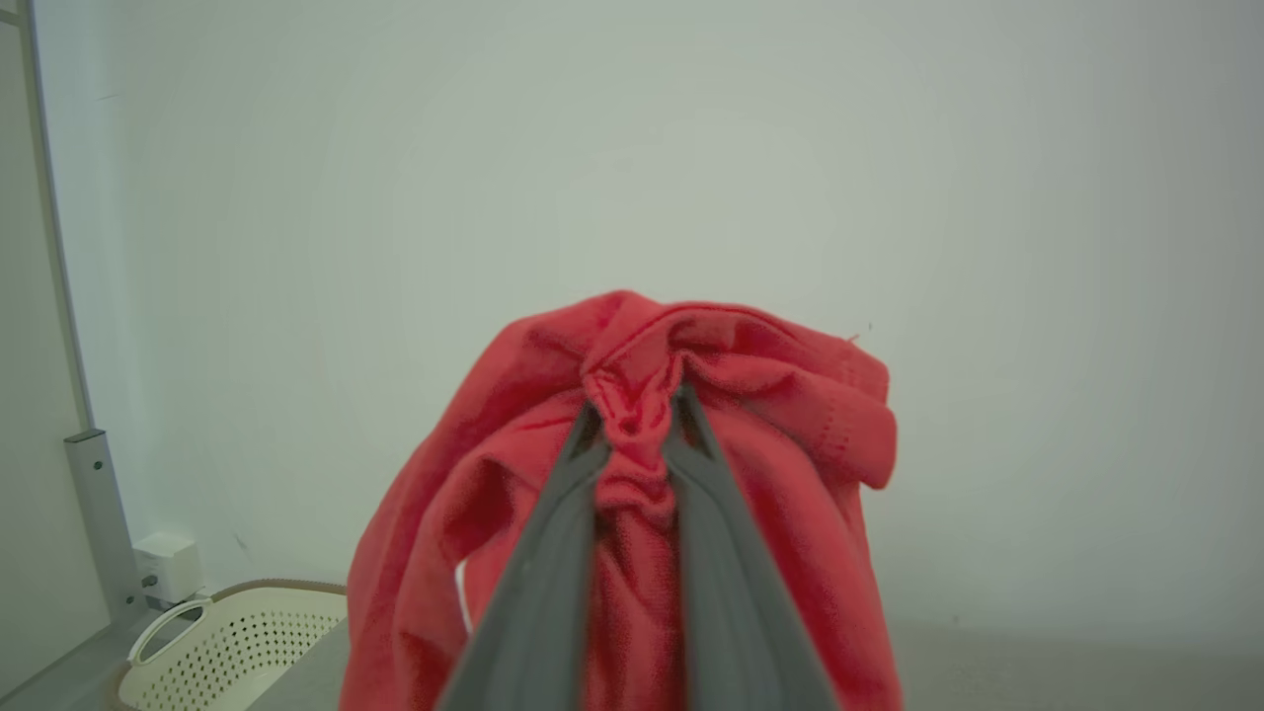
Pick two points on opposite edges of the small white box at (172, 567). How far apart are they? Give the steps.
Physical size ≈ 8.6 cm
Endpoints: (140, 575), (199, 562)
Apparent size = √((199 − 140)² + (575 − 562)²) = 60 px
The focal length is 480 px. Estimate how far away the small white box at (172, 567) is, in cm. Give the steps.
Distance = focal length × physical size / apparent size = 480 × 8.6 / 60 = 68.8 cm
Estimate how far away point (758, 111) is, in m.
0.460
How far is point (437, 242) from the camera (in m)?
0.534
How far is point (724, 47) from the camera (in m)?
0.458
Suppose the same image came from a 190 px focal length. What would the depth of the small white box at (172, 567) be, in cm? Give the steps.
Distance = focal length × physical size / apparent size = 190 × 8.6 / 60 = 27.2 cm
